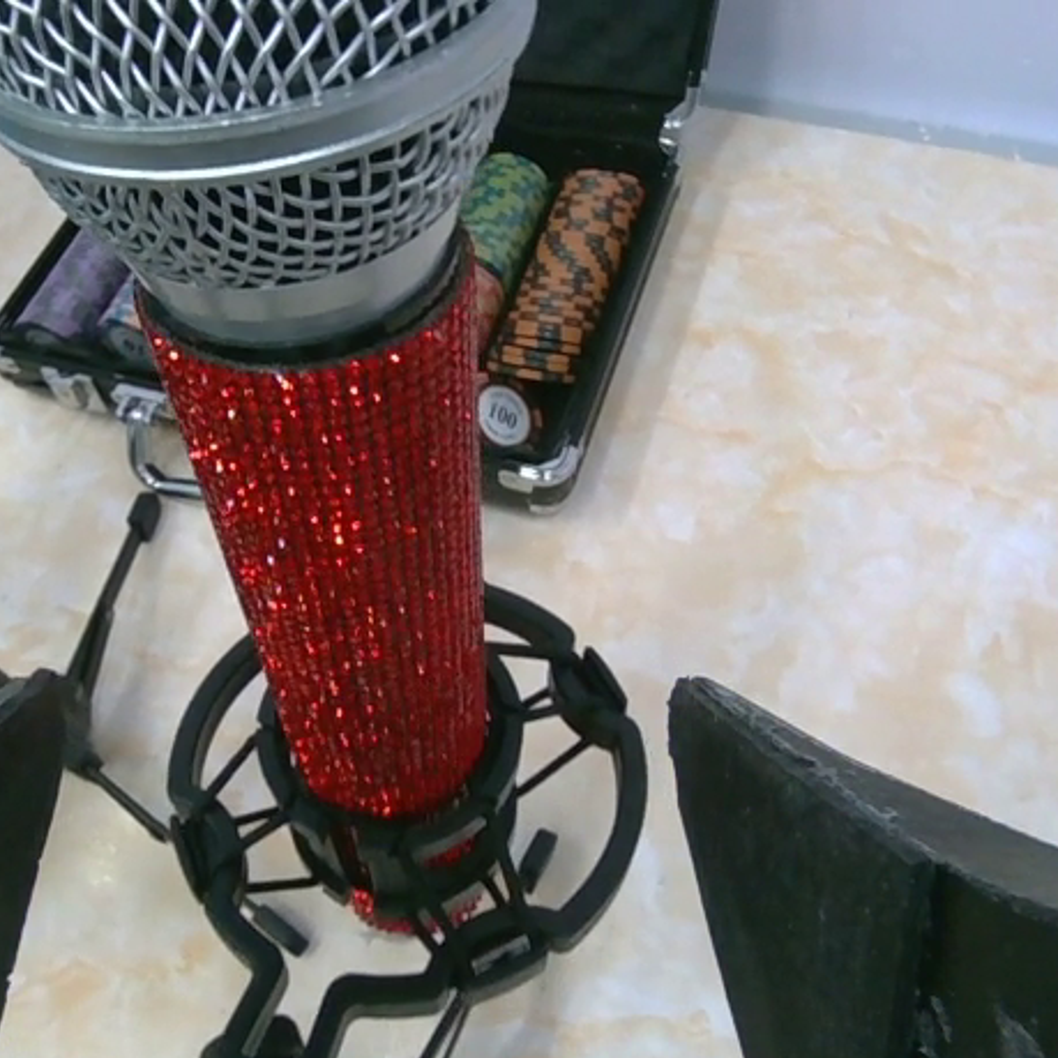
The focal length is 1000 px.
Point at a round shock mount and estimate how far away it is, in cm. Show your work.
Location: (429, 874)
Edges: (186, 878), (641, 821)
Size in pixels = √((641 - 186)² + (878 - 821)²) = 459 px
True size ≈ 9.1 cm
Distance = focal length × true size / size in pixels = 1000 × 9.1 / 459 = 19.8 cm
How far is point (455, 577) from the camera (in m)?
0.142
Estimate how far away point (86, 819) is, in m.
0.396
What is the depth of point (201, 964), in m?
0.362
